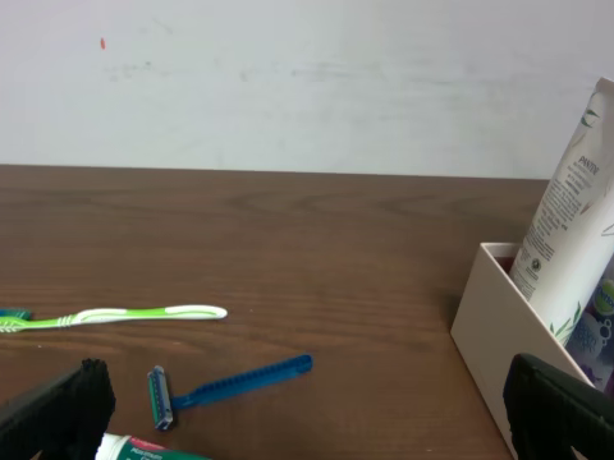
Would pulling the toothbrush located at column 12, row 323 toward the blue razor located at column 271, row 375 mean dragging it to the left in the image?
(a) yes
(b) no
b
Suppose the toothbrush located at column 12, row 323 gets carried past the blue razor located at column 271, row 375 to its far side. Would it go right or left across the image?
(a) left
(b) right
b
